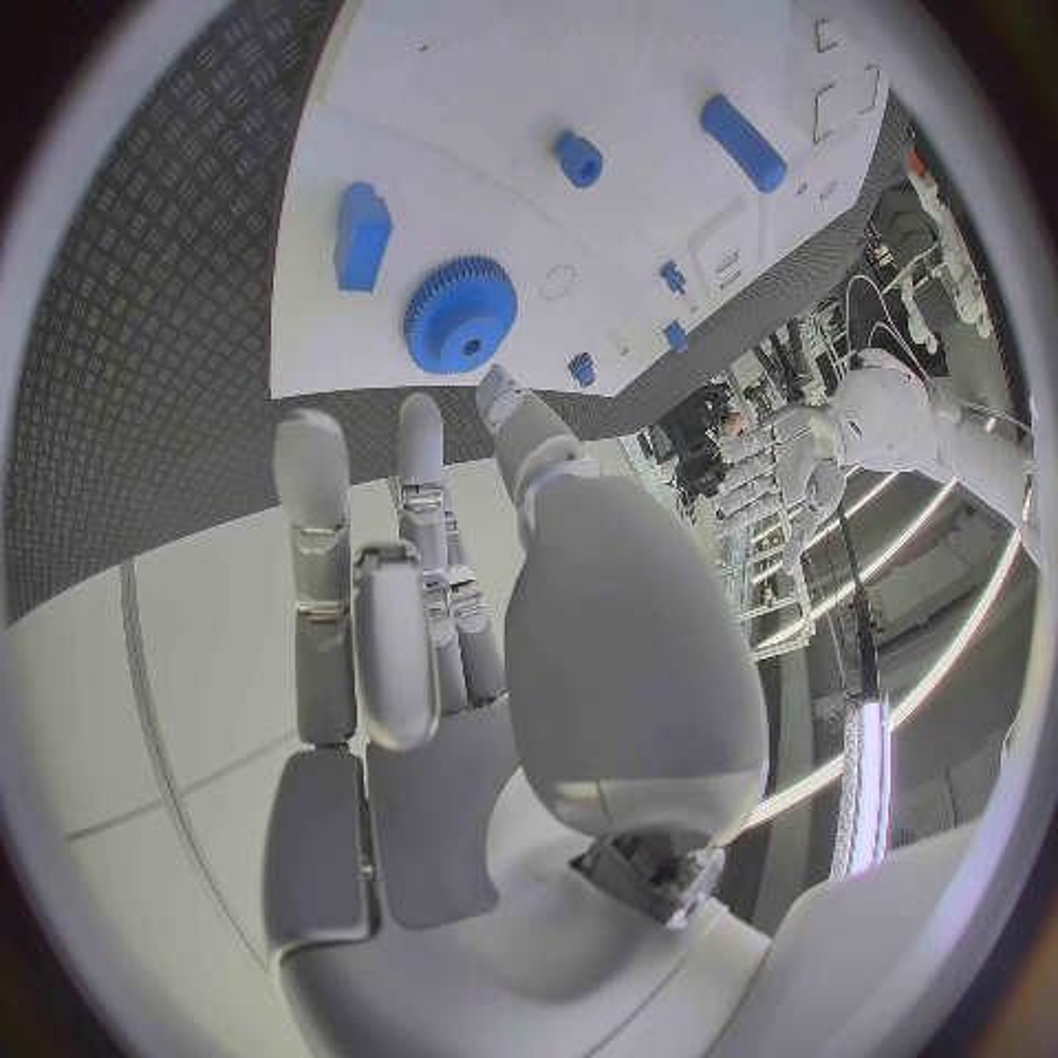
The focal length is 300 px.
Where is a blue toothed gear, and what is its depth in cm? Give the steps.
Position in the image: (461, 314)
Endpoints: (423, 369), (494, 263)
Span in pixels = √((494 - 423)² + (369 - 263)²) = 128 px
Real span ≈ 5.7 cm
Depth = focal length × real span / span in pixels = 300 × 5.7 / 128 = 13.4 cm
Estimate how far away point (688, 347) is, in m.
0.36
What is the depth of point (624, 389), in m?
0.41
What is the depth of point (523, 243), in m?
0.12
